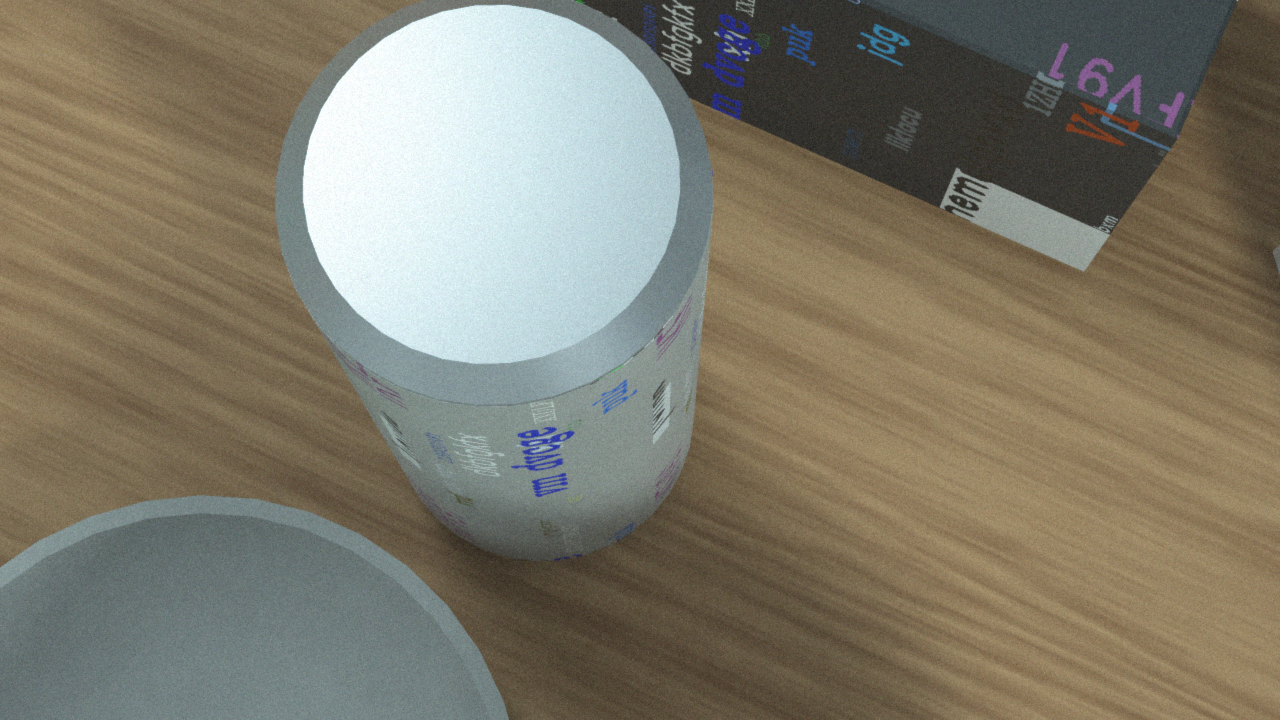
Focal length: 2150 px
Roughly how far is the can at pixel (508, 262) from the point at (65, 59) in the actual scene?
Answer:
0.181m
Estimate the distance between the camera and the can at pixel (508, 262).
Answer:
0.254m
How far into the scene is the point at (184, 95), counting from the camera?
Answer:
0.402m
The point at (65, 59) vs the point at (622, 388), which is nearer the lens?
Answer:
The point at (622, 388)
